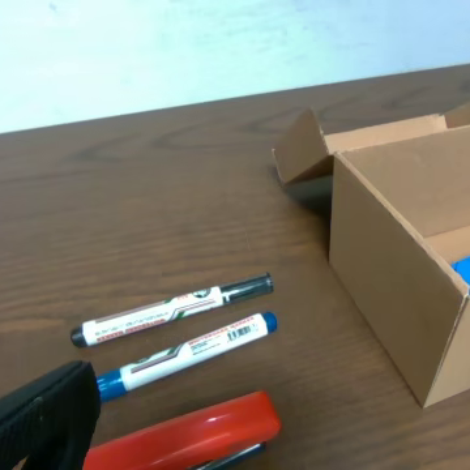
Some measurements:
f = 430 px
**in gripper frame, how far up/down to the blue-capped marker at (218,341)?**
10.8 centimeters down.

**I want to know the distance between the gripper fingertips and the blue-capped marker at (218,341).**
18.5 centimeters.

